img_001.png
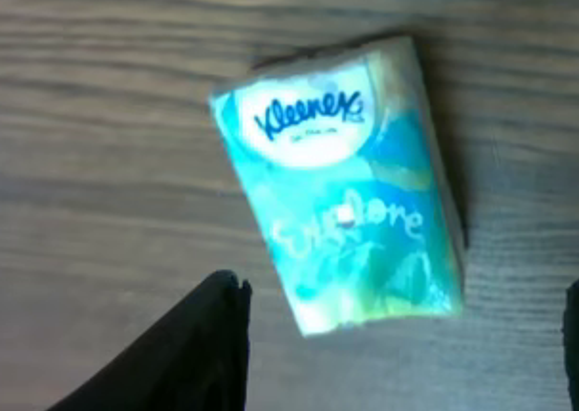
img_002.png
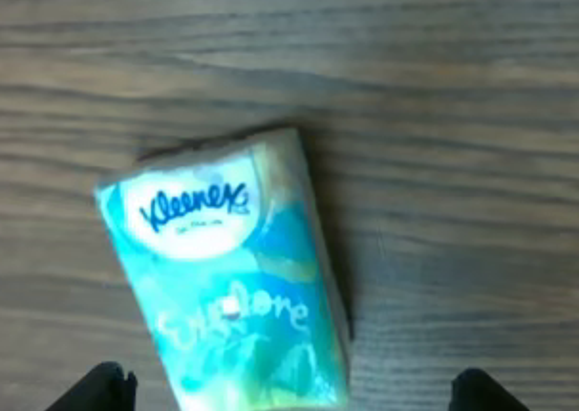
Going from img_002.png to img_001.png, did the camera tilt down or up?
Down
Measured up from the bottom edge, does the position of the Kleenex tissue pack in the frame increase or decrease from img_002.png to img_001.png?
Increase
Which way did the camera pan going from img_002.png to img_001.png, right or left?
Left
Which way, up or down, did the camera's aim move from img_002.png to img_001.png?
Down
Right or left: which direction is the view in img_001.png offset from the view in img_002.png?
Left
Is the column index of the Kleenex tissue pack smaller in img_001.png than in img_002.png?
No
